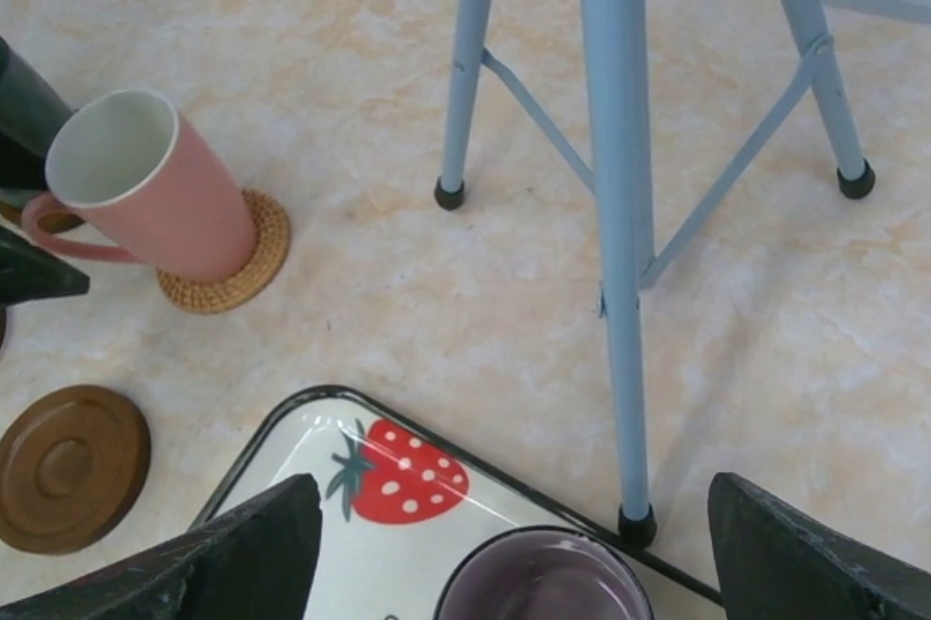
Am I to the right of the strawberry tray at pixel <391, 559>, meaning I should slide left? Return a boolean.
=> true
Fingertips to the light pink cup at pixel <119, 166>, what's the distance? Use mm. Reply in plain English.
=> The distance separating the light pink cup at pixel <119, 166> from the fingertips is 395 millimeters.
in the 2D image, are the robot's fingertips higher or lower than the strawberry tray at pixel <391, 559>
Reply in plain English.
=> The robot's fingertips are higher in the 2D image.
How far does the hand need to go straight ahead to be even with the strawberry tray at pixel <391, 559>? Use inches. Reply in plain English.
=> Along the gripper's pointing direction, the strawberry tray at pixel <391, 559> lies ahead of the fingertips by 3.9 inches.
